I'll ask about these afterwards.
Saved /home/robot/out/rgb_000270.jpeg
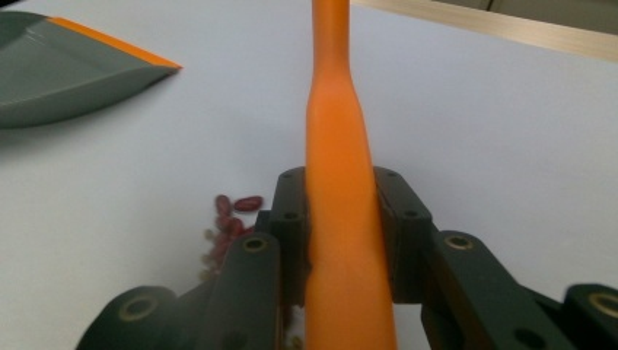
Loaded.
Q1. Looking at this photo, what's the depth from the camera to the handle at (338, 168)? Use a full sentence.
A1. The photo places the handle at (338, 168) at a depth of 90 millimetres.

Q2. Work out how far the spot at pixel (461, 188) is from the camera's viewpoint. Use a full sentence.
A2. Relative to the camera, the spot at pixel (461, 188) sits at a depth of 181 millimetres.

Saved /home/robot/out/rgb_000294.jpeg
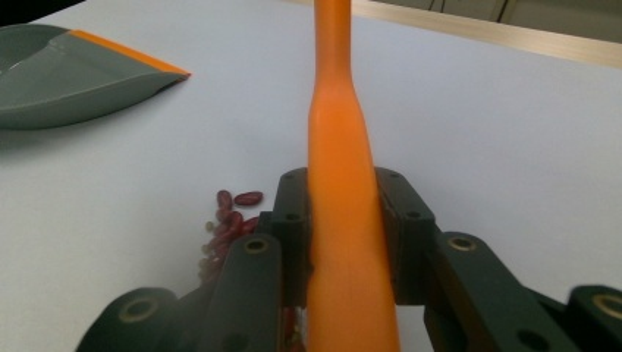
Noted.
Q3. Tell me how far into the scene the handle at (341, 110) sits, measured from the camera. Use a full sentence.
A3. The handle at (341, 110) appears at a camera distance of 96 millimetres.

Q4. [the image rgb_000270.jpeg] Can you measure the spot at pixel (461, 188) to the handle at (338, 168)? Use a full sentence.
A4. A string stretched from the spot at pixel (461, 188) to the handle at (338, 168) would measure 121 millimetres.

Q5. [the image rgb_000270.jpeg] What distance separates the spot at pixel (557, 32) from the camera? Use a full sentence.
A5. From where the picture was taken, the spot at pixel (557, 32) is about 328 millimetres away.

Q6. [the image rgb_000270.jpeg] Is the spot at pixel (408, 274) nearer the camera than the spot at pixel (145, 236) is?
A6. Yes.

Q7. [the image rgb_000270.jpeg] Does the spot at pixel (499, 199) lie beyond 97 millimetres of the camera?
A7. Yes.

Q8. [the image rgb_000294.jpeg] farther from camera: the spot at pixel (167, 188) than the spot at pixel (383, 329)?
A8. Yes.

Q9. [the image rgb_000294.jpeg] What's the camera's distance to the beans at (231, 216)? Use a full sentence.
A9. The range from the camera to the beans at (231, 216) is 176 millimetres.

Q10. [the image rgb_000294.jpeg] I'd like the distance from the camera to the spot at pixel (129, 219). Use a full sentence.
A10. The spot at pixel (129, 219) lies at roughly 180 millimetres from the camera.

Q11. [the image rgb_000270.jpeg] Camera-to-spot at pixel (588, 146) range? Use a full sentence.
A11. The spot at pixel (588, 146) lies at roughly 200 millimetres from the camera.

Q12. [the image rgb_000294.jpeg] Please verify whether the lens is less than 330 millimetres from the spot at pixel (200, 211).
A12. Yes.

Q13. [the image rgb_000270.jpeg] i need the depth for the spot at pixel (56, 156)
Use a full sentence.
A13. From where the picture was taken, the spot at pixel (56, 156) is about 204 millimetres away.

